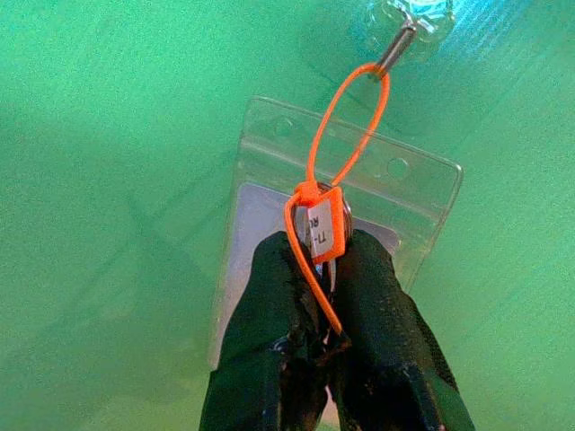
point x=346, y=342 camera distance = 6.5 centimetres
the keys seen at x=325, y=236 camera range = 8.2 centimetres
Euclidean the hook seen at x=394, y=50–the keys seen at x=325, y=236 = 6.2 centimetres
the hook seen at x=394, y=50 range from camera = 10.6 centimetres
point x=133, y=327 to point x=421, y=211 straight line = 12.2 centimetres
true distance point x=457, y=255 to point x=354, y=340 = 7.8 centimetres
